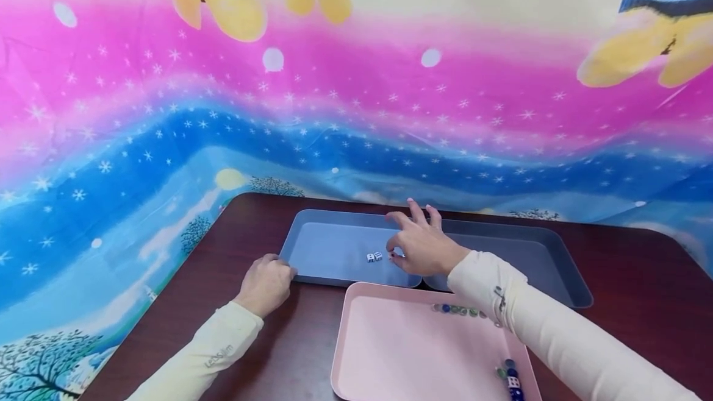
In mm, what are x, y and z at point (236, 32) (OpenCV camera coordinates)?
(-177, -276, 408)

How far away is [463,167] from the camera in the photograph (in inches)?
21.80

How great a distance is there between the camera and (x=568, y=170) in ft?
1.858

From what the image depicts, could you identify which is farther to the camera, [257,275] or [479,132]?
[479,132]

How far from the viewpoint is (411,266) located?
400 millimetres

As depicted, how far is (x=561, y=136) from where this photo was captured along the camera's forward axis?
46.9cm

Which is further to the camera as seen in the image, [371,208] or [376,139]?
[371,208]

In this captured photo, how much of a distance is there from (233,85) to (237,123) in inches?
4.01

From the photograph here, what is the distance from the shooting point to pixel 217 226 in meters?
0.666

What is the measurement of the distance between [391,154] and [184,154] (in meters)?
0.413

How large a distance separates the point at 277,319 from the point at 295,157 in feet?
1.128

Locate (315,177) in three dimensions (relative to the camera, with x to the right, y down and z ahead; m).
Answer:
(-0.093, -0.058, 0.638)

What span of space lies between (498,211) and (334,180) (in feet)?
1.255

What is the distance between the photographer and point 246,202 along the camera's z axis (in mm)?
734

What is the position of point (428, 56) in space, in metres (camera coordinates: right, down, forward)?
(0.104, -0.235, 0.423)

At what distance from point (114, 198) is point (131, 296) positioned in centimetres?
19.1

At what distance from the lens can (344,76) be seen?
47.2cm

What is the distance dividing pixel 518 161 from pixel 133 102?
0.643m

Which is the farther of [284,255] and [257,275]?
[284,255]

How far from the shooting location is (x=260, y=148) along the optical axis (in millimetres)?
597

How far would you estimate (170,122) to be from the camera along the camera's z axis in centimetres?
51.3

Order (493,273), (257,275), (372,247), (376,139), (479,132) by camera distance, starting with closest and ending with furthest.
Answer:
1. (493,273)
2. (257,275)
3. (479,132)
4. (376,139)
5. (372,247)

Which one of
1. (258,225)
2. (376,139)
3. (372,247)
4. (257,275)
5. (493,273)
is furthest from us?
(258,225)
